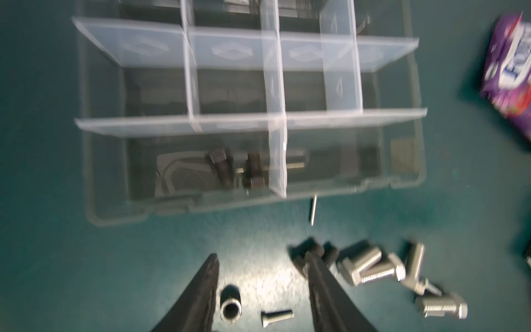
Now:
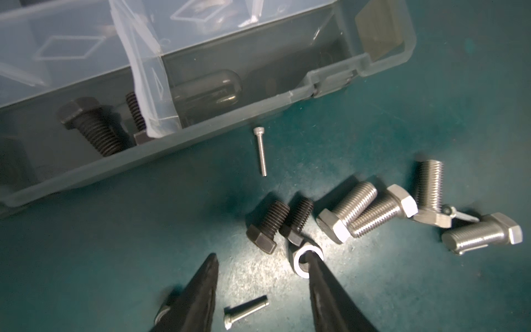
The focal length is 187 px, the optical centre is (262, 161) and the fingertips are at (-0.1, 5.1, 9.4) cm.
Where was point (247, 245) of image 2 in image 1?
[289, 269]
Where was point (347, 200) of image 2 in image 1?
[362, 256]
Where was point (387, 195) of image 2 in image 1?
[386, 259]
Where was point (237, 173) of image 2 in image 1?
[294, 217]
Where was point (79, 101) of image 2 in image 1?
[225, 151]
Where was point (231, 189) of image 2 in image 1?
[288, 226]
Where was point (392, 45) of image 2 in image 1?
[411, 171]
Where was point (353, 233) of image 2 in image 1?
[362, 280]
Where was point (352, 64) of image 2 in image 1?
[388, 180]
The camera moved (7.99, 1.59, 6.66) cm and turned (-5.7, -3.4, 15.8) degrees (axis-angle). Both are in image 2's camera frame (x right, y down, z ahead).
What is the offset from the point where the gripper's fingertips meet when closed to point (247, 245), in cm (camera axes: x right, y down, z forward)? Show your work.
In image 1: (289, 269)
Lens distortion: small
Without the rotation = (289, 269) rotated by (5.7, 3.4, -15.8) degrees = (324, 235)
Parallax in x = 324 - 247 = 77 px
Pixels from centre = 324 - 262 = 62 px
Depth = (focal length * move right - pixels from centre * move ahead) / parallax = (187 * 7.99 - 62 * 6.66) / 77 = (1494.13 - 412.92) / 77 = 1081.21 / 77 = 14.0 cm
Right of the camera: about -1.1 cm
Down from the camera: about 5.9 cm
Offset = (right, down, depth) - fingertips = (-1.1, 5.9, 14.0) - (-0.1, 5.1, 9.4) = (-1.0, 0.8, 4.6) cm
If I closed now, would that point be between the fingertips? no
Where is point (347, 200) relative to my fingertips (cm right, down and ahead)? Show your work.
In image 1: (362, 256)
Lens distortion: small
Without the rotation = (362, 256) rotated by (5.7, 3.4, -15.8) degrees = (392, 205)
Parallax in x = 392 - 347 = 45 px
Pixels from centre = 392 - 262 = 130 px
Depth = (focal length * move right - pixels from centre * move ahead) / parallax = (187 * 7.99 - 130 * 6.66) / 45 = (1494.13 - 865.8) / 45 = 628.33 / 45 = 14.0 cm
Right of the camera: about 6.4 cm
Down from the camera: about 2.7 cm
Offset = (right, down, depth) - fingertips = (6.4, 2.7, 14.0) - (-0.1, 5.1, 9.4) = (6.5, -2.4, 4.6) cm
If I closed now, would that point be between the fingertips? no
